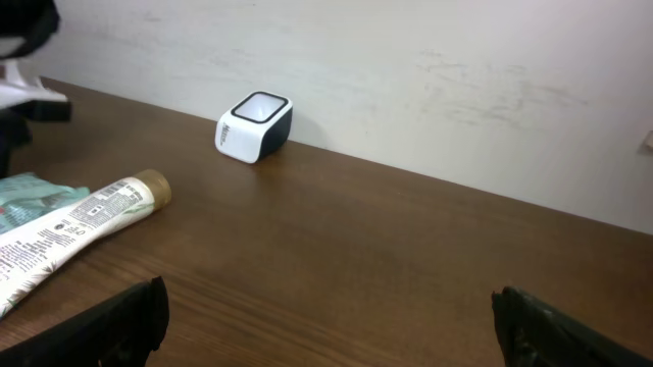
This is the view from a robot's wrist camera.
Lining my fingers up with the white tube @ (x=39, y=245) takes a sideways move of 0.24 m left.
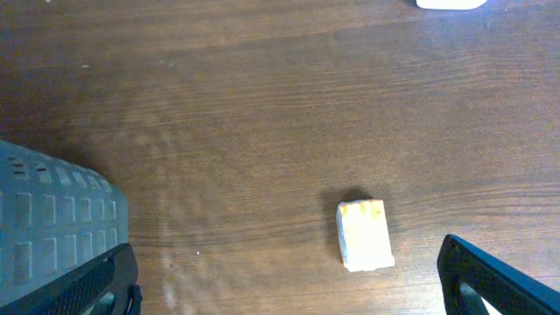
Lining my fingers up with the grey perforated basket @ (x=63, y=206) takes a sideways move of 0.19 m left.
